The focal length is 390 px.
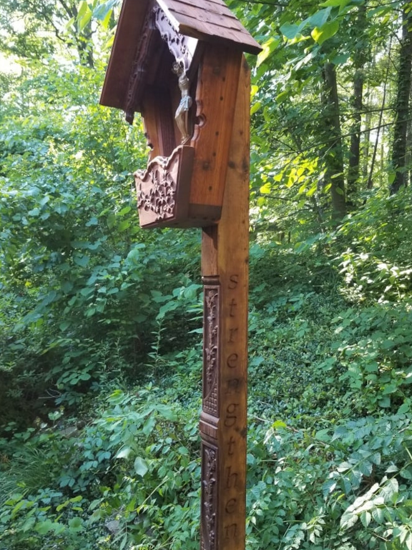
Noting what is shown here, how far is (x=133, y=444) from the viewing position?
2.44 m

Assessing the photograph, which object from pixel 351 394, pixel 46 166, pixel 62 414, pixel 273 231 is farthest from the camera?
pixel 273 231

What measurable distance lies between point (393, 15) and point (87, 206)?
3.50 m

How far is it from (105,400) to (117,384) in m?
0.23

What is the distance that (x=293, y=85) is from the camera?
2.72 m

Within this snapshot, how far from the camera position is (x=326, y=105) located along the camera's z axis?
5.04 meters

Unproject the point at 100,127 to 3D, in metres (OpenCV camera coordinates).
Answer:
(-1.30, -1.82, 5.01)

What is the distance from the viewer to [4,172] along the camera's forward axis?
16.8ft

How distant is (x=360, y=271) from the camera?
4.40 metres

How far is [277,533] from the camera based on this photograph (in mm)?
1781

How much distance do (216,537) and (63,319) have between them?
3575 mm

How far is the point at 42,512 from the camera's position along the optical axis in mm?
2495

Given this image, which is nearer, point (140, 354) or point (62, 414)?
point (62, 414)

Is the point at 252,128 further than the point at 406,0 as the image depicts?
Yes

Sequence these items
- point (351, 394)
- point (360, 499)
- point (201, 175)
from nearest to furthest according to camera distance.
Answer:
1. point (201, 175)
2. point (360, 499)
3. point (351, 394)

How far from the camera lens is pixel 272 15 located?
9.01 ft

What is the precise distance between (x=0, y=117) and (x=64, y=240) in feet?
17.8

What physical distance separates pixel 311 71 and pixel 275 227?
4.18 metres

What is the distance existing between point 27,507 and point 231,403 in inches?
91.6

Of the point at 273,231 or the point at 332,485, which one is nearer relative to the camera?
the point at 332,485

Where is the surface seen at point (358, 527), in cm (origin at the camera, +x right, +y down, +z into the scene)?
(72, 119, 177)

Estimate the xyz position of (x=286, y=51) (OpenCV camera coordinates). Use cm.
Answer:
(54, -147, 264)

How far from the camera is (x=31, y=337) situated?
4692 millimetres
